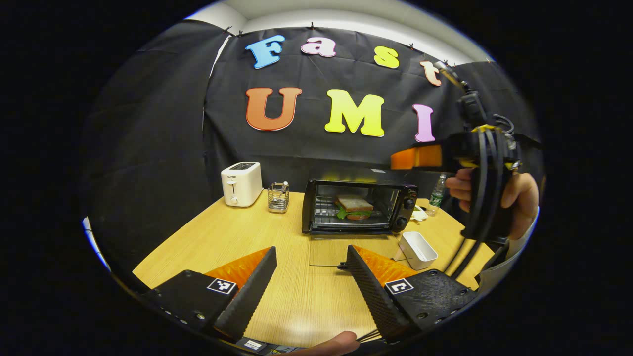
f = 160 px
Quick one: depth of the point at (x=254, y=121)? Approximately 29.0 inches
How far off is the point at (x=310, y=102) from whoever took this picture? Approximately 28.8 inches
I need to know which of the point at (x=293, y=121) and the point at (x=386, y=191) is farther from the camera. The point at (x=293, y=121)
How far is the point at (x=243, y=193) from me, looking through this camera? Approximately 21.1 inches
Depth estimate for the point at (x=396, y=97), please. Approximately 28.2 inches
